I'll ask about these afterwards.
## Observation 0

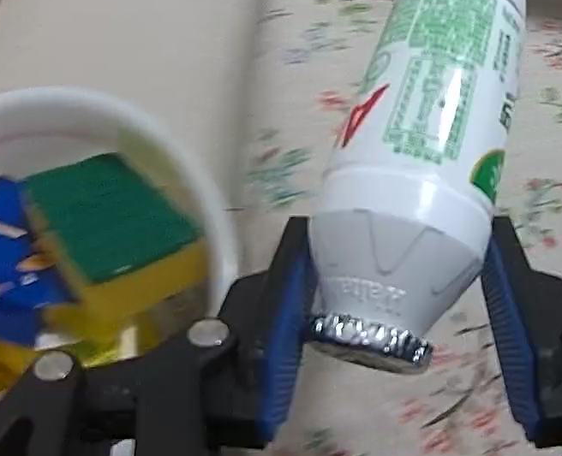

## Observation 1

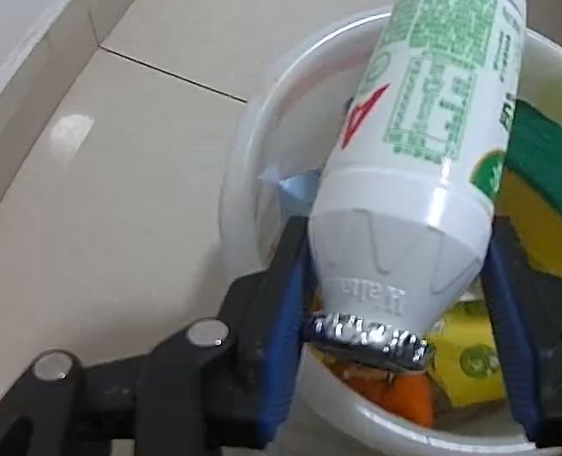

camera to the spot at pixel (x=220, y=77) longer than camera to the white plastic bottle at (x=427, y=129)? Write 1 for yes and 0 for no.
1

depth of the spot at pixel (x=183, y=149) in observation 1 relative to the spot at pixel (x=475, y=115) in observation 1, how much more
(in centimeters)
approximately 41.5 cm

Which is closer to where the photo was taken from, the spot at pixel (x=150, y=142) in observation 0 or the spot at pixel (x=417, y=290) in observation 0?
the spot at pixel (x=417, y=290) in observation 0

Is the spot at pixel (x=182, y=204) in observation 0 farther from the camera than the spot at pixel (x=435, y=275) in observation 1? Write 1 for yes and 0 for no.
1

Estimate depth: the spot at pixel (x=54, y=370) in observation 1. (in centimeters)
approximately 8.0 cm

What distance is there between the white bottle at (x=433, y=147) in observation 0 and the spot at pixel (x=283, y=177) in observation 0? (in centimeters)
approximately 12.3 cm

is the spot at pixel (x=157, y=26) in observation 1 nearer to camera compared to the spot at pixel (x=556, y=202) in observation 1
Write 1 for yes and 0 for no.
0

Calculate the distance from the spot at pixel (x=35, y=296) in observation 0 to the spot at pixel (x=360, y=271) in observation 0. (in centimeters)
approximately 18.2 cm

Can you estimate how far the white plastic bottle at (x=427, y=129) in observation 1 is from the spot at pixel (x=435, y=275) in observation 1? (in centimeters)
approximately 3.0 cm

